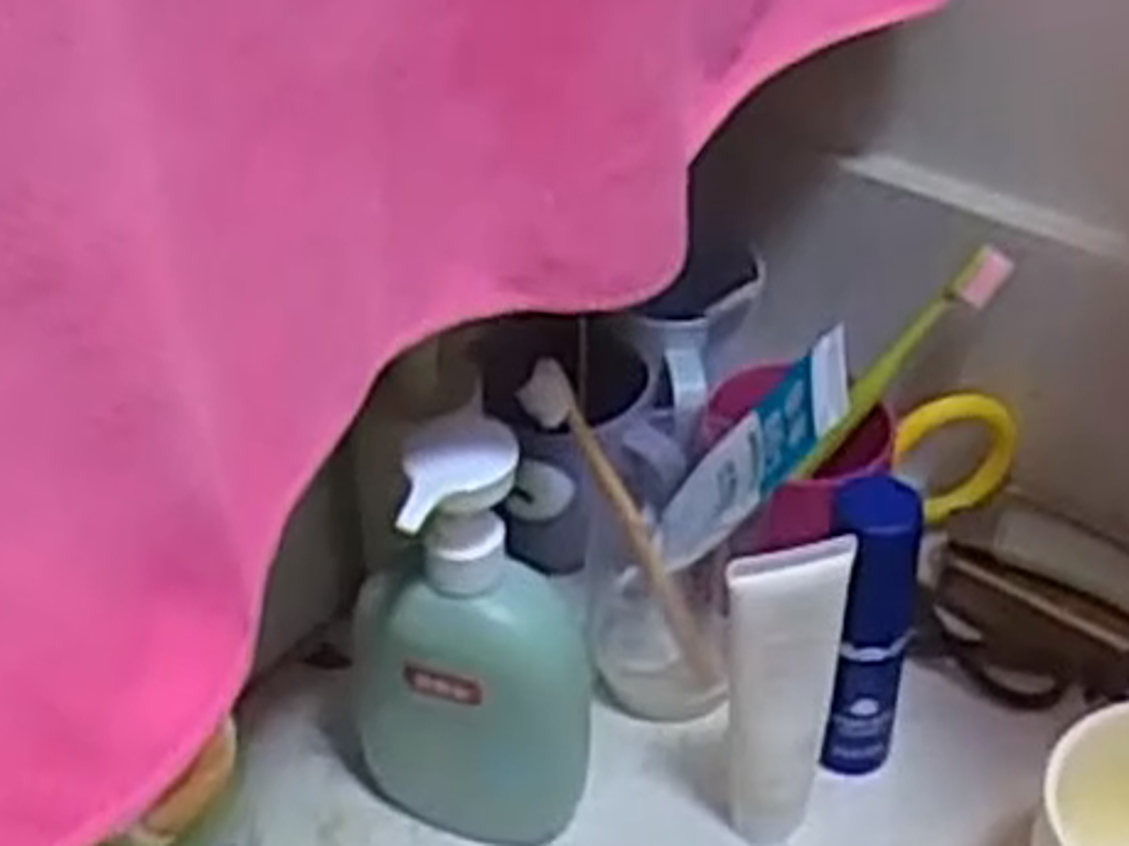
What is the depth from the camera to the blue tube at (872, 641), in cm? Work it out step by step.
Edges: (881, 472), (866, 775)
True size parallel to the image plane ≈ 11.2 cm
Size in pixels = √((881 - 866)² + (775 - 472)²) = 303 px
Focal length ≈ 1730 px
Depth = focal length × true size / size in pixels = 1730 × 11.2 / 303 = 63.9 cm
